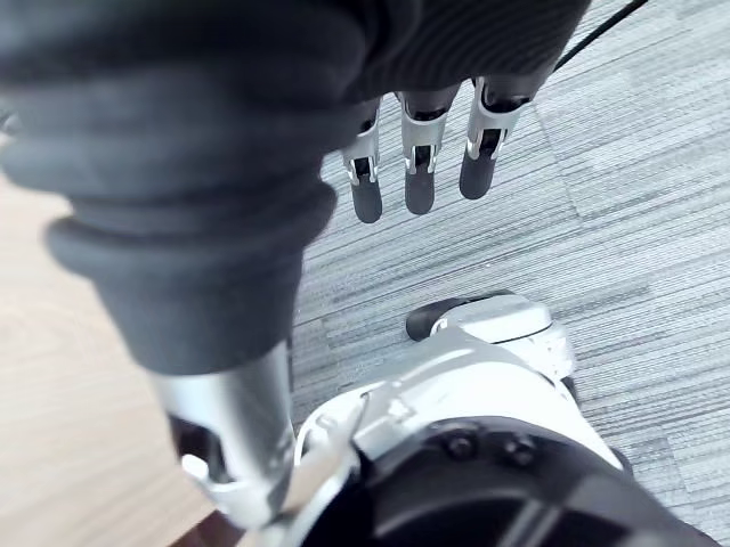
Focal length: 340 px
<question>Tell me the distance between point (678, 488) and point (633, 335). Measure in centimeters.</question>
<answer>That's roughly 22.5 cm.</answer>
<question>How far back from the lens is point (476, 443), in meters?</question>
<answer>I'd say 0.121 m.</answer>
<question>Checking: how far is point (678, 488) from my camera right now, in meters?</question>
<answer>About 0.486 m from the camera.</answer>
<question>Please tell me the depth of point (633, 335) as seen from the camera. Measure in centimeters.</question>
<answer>Looks like 51.3 cm.</answer>
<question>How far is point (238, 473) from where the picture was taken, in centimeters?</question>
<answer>Maybe 7.3 cm.</answer>
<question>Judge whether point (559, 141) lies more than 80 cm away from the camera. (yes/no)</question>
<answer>No.</answer>
